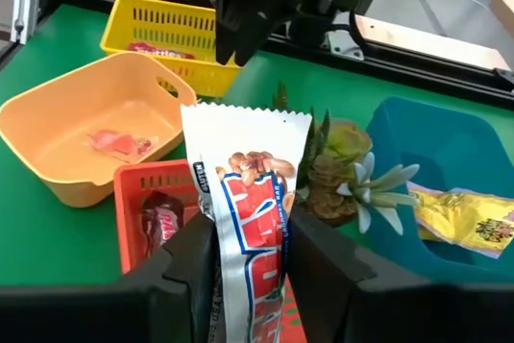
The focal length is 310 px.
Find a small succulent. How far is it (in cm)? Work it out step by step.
Position in the image: (368, 191)
Edges: (340, 185), (413, 205)
Apparent size = √((413 - 340)² + (205 - 185)²) = 76 px
Actual size ≈ 5.6 cm
Depth = focal length · actual size / apparent size = 310 · 5.6 / 76 = 22.8 cm
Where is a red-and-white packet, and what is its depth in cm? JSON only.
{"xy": [245, 140], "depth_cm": 9.7}
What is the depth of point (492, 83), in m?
0.503
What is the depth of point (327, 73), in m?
0.455
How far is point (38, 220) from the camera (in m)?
0.259
